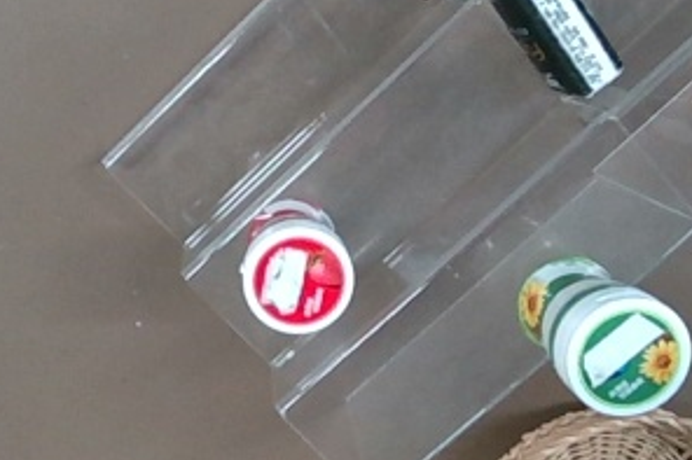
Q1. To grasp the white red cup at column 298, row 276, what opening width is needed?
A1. 5.0 cm

